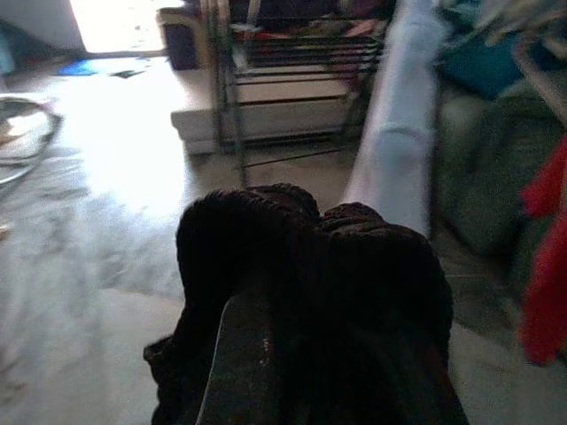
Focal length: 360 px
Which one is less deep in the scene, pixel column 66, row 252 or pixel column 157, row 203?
Pixel column 66, row 252

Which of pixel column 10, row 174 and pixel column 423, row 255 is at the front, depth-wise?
Pixel column 423, row 255

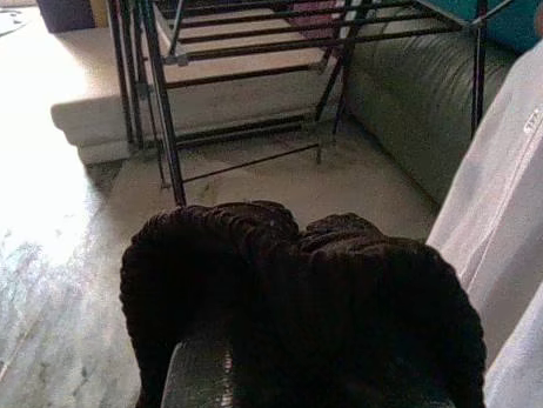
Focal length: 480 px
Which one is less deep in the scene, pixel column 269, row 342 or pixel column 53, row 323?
Pixel column 269, row 342

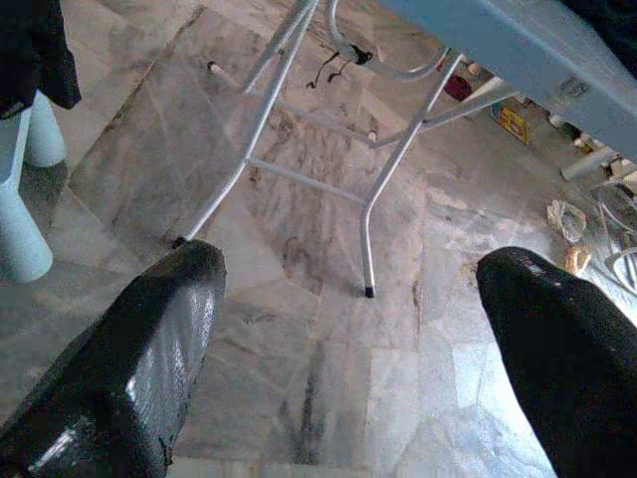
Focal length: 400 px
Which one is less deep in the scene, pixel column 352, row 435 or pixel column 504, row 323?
Pixel column 504, row 323

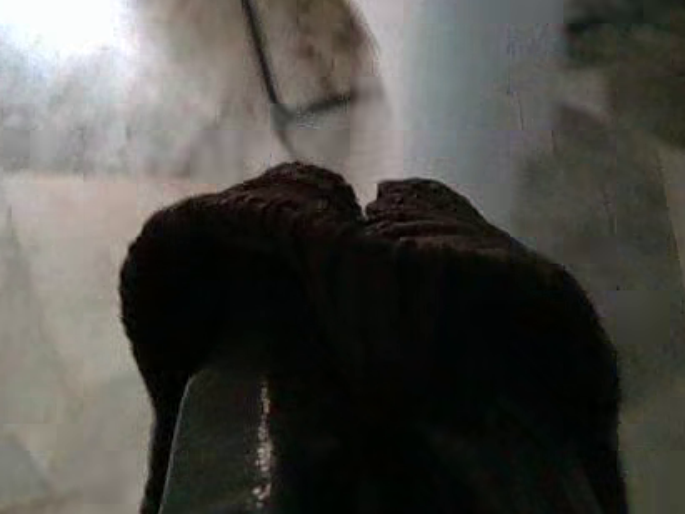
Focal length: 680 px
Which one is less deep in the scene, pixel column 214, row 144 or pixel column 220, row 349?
Pixel column 220, row 349

